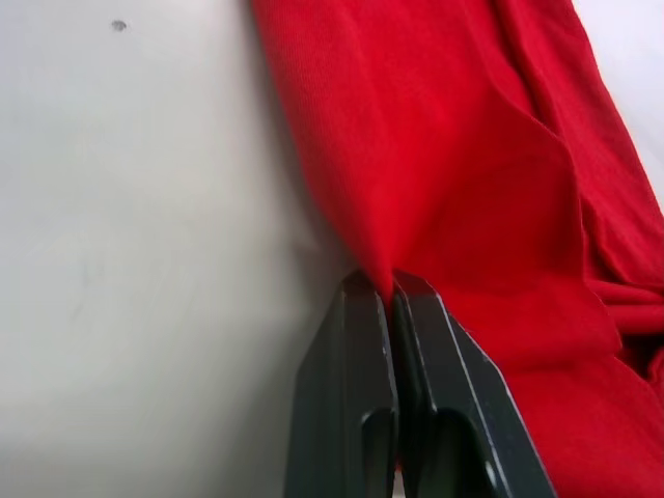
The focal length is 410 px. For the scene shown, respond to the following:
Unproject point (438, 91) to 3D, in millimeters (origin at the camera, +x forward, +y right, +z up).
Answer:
(122, 32, 47)

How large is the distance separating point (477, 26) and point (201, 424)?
0.165m

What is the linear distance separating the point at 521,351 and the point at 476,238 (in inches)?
1.18

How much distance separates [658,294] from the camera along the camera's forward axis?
140 mm

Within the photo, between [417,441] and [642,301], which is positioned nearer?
[417,441]

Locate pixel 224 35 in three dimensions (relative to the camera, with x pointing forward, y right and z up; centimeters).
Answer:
(10.7, -2.8, 5.6)

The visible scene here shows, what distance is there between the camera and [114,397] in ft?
0.236

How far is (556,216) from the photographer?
11.6 cm

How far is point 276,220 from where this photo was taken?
9.4cm

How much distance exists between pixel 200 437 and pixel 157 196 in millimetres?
49

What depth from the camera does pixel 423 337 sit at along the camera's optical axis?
0.214ft

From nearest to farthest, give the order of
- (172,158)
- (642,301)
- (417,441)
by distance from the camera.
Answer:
(417,441) < (172,158) < (642,301)

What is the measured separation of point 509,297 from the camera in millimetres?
107

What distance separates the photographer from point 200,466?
0.073 meters

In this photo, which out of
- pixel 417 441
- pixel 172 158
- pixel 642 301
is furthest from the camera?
pixel 642 301

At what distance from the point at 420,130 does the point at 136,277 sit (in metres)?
0.080

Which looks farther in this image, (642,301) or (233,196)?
(642,301)

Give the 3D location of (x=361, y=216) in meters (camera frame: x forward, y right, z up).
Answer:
(0.081, 0.006, 0.006)

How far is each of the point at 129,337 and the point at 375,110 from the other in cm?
7.3

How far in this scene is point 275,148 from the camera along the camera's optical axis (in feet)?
0.324

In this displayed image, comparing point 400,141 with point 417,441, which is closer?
point 417,441

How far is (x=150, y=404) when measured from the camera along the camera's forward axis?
2.90 inches
